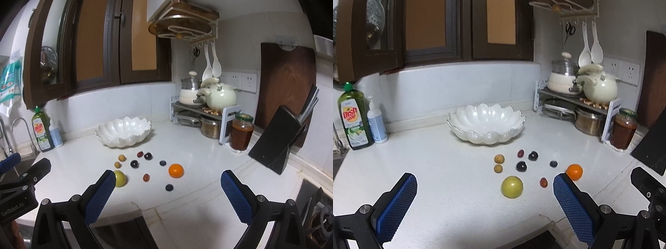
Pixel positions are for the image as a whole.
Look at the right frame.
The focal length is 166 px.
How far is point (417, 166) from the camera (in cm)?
43.7
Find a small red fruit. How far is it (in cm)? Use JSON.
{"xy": [544, 181], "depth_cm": 36.4}
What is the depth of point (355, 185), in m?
0.33
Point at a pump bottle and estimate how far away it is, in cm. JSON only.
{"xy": [376, 120], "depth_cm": 50.8}
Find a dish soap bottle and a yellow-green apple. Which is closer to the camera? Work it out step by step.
Dish soap bottle: pixel (353, 116), depth ≈ 45.3 cm
Yellow-green apple: pixel (512, 187), depth ≈ 32.7 cm
Comparison: 32.7 < 45.3
Answer: yellow-green apple
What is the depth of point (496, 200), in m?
0.33
